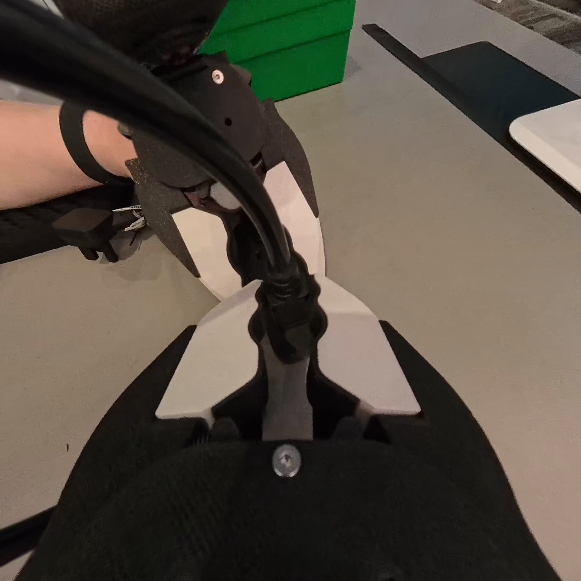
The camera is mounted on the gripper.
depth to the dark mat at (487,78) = 29.4 cm
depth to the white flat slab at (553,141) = 23.1 cm
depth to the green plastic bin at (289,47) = 27.1 cm
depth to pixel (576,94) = 26.4 cm
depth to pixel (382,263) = 19.8 cm
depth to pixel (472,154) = 24.1 cm
